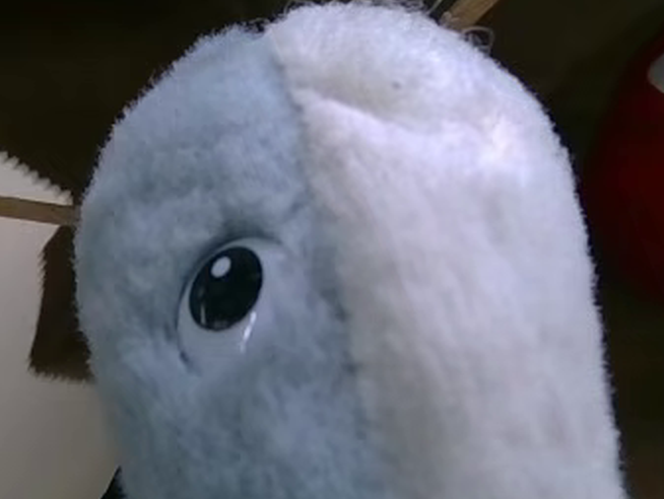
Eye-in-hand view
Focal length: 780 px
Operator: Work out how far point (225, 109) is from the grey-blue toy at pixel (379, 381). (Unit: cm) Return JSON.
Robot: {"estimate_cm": 2.5}
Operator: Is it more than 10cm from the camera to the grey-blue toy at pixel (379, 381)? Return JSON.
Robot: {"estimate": false}
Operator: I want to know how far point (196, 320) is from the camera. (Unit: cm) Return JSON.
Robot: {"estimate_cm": 6.1}
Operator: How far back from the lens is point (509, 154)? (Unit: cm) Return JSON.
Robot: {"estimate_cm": 6.2}
